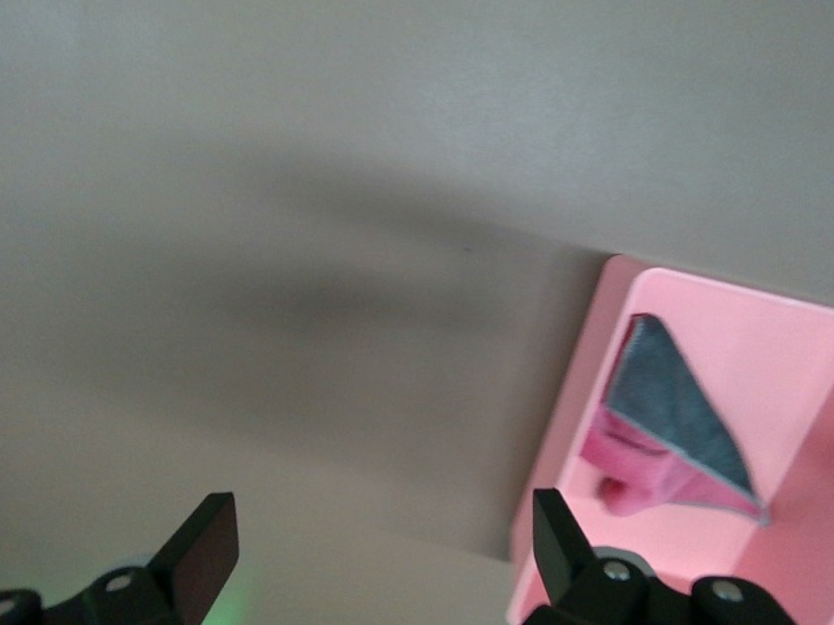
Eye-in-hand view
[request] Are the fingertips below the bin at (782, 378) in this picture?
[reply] Yes.
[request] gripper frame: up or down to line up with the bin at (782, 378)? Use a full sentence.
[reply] For pointing at the bin at (782, 378), the required vertical shift in the gripper frame is down.
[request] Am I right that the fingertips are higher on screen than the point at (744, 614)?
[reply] Yes.
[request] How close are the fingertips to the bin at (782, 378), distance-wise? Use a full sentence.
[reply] From the end effector fingertips to the bin at (782, 378) it is 43.6 centimeters.
